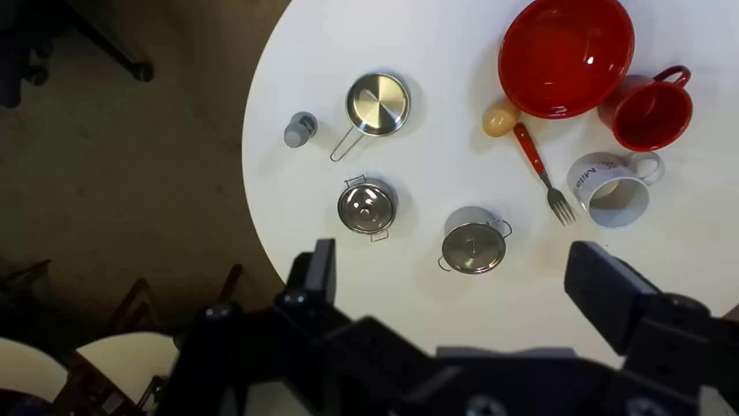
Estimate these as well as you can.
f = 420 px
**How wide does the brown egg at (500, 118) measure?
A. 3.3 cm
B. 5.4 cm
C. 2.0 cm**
B

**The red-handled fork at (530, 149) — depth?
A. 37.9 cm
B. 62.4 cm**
B

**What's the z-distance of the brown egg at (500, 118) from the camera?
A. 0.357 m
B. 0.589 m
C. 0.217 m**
B

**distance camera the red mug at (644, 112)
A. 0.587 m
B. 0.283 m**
A

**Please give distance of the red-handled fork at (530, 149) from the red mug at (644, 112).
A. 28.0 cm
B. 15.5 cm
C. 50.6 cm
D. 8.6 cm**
B

